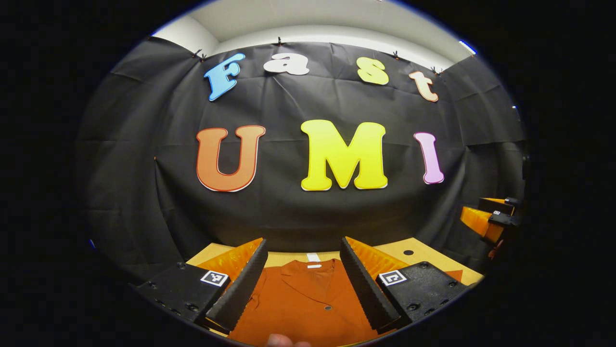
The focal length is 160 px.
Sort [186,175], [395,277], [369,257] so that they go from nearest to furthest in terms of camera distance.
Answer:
[395,277] → [369,257] → [186,175]

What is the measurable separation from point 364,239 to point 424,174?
1.551 feet

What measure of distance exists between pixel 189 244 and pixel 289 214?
64.1cm

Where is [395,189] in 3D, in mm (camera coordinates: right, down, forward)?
(388, 66, 593)

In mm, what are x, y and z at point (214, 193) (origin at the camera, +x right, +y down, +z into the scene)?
(-402, 82, 581)

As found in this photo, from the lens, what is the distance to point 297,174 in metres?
0.602

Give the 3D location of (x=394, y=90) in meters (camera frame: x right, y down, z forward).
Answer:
(0.498, -0.551, 0.635)

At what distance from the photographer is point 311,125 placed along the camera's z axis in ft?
1.983

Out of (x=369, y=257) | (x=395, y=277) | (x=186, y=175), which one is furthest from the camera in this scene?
(x=186, y=175)

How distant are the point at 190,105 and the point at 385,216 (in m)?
1.178

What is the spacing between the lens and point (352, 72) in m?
0.631

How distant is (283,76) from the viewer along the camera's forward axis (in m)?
0.606

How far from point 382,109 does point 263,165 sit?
630 mm

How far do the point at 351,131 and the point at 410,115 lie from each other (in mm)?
394

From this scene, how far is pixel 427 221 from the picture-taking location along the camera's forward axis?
64.6cm

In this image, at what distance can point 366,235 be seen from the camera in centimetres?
64.0

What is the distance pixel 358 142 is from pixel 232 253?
24.23 inches

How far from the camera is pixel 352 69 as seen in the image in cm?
63.2

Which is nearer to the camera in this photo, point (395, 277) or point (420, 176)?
point (395, 277)

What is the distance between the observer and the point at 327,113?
61.4 cm

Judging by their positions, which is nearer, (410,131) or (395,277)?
(395,277)

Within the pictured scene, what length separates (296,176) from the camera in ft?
1.974
